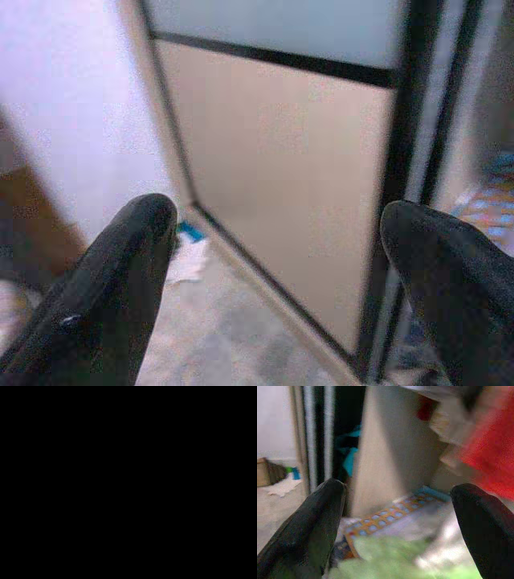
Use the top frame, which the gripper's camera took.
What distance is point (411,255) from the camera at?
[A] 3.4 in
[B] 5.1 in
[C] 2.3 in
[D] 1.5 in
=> A
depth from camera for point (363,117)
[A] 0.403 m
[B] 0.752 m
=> A
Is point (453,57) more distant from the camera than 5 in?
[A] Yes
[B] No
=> A
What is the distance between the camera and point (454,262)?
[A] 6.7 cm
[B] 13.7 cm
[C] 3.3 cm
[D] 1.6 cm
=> A
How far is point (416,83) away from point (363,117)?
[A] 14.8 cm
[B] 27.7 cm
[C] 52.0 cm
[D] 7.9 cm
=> D
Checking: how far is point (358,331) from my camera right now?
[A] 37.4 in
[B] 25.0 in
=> B
